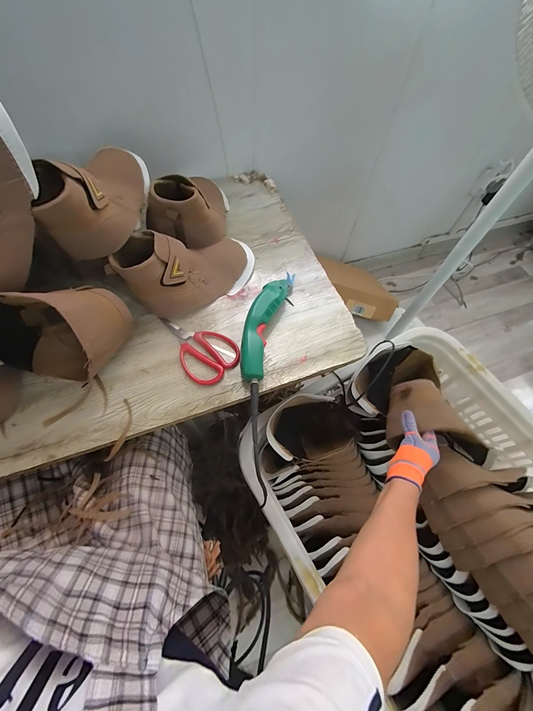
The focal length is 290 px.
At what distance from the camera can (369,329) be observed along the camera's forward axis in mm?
1115

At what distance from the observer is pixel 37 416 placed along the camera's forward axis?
18.20 inches

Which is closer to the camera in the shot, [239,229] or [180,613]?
[180,613]

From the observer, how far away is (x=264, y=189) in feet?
2.516

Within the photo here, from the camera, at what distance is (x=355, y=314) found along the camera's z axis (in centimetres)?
106.5

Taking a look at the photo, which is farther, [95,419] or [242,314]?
[242,314]

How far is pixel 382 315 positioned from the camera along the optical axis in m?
1.133

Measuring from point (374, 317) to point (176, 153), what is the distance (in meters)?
0.859

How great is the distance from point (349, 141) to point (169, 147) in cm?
52.9

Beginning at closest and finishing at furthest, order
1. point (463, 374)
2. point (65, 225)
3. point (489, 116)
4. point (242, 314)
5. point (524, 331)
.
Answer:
point (65, 225)
point (242, 314)
point (463, 374)
point (489, 116)
point (524, 331)

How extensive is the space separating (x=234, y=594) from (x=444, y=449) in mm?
655

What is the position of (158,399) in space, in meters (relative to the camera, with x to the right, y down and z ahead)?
(-0.180, 0.072, 0.480)

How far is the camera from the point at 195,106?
697 millimetres

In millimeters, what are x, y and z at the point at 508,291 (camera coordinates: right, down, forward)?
(1188, -315, 1424)

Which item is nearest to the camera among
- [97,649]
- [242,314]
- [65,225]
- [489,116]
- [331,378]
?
[97,649]

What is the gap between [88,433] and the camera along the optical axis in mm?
451

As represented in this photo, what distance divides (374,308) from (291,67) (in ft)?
2.368

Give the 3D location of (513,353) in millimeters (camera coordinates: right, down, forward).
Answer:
(1055, -11, 1238)

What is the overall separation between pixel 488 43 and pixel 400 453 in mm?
1027

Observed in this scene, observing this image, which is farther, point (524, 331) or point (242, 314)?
point (524, 331)

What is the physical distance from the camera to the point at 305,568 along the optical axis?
0.473m

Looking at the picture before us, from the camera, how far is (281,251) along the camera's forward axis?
66.3 centimetres

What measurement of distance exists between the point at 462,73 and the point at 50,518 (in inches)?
54.46
